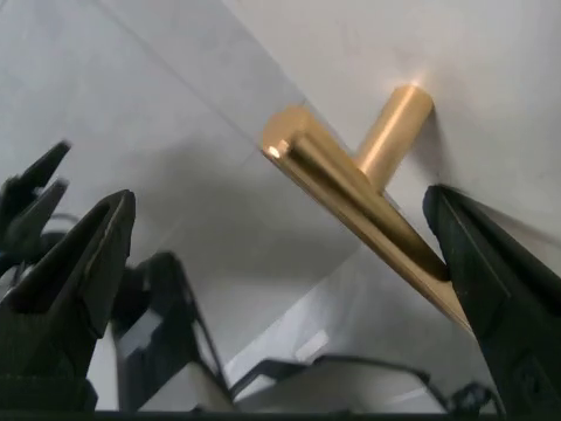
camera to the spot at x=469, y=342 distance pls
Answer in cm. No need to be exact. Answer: 71 centimetres
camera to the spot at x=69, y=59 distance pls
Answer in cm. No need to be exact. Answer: 49 centimetres
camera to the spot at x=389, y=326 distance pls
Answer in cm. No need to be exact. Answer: 81 centimetres
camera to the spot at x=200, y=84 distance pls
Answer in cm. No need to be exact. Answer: 56 centimetres
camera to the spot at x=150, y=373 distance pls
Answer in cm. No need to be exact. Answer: 46 centimetres
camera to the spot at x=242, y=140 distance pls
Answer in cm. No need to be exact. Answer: 63 centimetres
